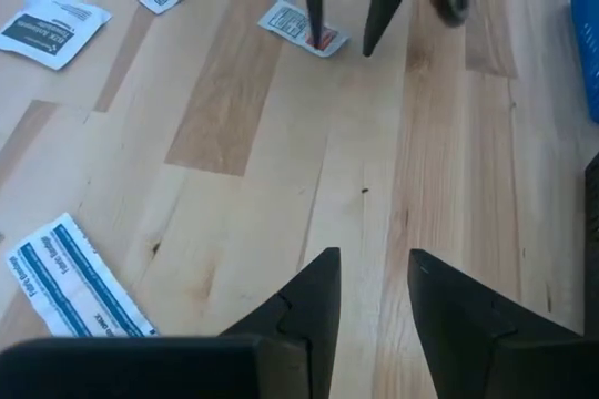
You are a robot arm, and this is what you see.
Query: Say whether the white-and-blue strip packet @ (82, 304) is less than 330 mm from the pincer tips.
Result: Yes.
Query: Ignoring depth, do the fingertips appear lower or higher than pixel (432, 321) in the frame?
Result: Higher.
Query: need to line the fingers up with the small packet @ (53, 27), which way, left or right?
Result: left
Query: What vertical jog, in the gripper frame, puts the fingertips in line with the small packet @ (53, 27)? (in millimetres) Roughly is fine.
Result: up 80
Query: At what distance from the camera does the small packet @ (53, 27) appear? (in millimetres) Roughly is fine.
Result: 233
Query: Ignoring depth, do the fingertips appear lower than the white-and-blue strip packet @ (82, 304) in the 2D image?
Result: No.
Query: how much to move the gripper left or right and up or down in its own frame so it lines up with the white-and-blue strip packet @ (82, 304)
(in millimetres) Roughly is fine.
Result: left 135 and down 51
